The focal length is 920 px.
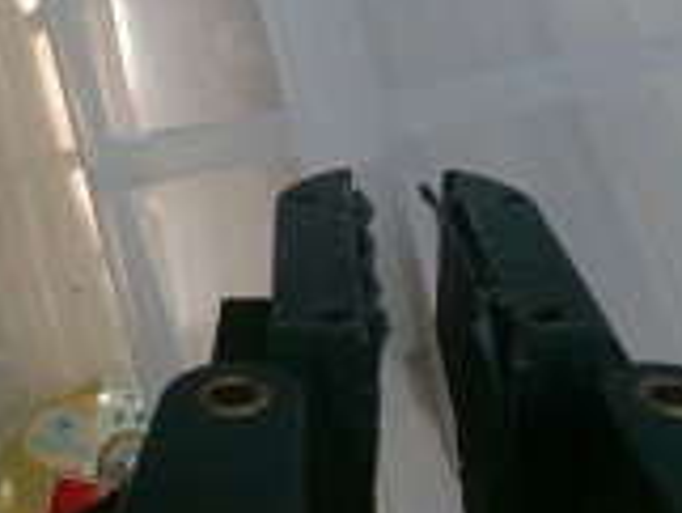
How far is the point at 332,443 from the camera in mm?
80

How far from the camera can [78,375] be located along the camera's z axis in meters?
0.263

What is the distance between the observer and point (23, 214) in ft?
0.878

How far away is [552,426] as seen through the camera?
7.8 centimetres

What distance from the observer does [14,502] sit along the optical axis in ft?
0.745

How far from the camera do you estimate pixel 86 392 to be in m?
0.239

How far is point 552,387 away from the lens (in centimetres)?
7.7
